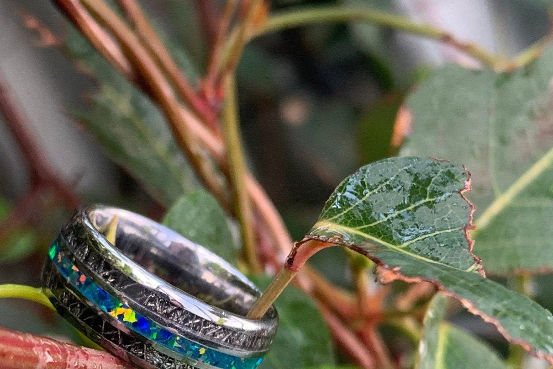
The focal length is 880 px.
**Question:** Figure out the length of the ring located at (156, 299). Reply in plain English.
**Answer:** Roughly 22 mm.

